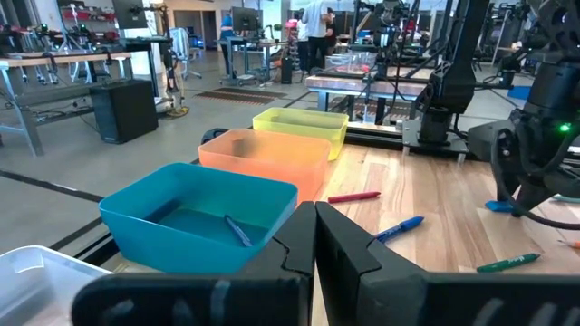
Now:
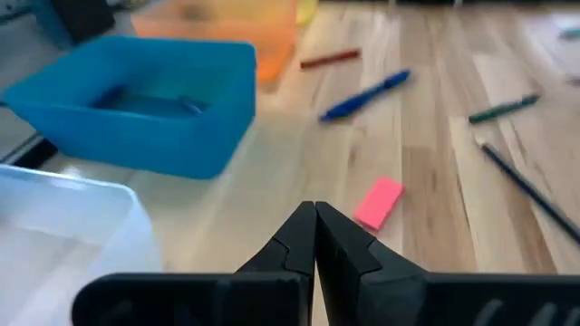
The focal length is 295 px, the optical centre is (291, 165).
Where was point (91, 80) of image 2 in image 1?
[159, 194]
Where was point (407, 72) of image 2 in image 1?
[420, 219]
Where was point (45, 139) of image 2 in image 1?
[113, 241]
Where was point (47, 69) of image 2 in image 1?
[133, 185]
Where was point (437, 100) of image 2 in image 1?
[447, 248]
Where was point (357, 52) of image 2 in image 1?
[376, 194]
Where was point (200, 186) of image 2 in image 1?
hidden
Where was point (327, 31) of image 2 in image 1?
[351, 171]
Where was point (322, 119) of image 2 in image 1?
hidden
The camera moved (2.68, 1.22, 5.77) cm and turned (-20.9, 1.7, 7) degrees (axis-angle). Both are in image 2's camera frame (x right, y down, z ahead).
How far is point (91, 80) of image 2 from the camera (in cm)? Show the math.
Match in image 1: (159, 194)
Lens distortion: small
Corrected for the turn = (159, 194) rotated by (20.9, -1.7, -7) degrees = (143, 102)
Parallax in x = 143 − 91 = 52 px
Pixels from centre = 143 − 291 = -148 px
Depth = (focal length × move right − pixels from centre × move ahead) ÷ parallax = (295 × 2.68 − (-148) × 5.77) ÷ 52 = (790.6 − (-853.96)) ÷ 52 = 1644.56 ÷ 52 = 31.6 cm
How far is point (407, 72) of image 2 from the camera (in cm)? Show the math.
Match in image 1: (420, 219)
Lens distortion: small
Corrected for the turn = (420, 219) rotated by (20.9, -1.7, -7) degrees = (410, 95)
Parallax in y = 95 − 72 = 23 px
Pixels from centre = 95 − 165 = -70 px
Depth = (focal length × move down − pixels from centre × move ahead) ÷ parallax = (295 × 1.22 − (-70) × 5.77) ÷ 23 = (359.9 − (-403.9)) ÷ 23 = 763.8 ÷ 23 = 33.2 cm
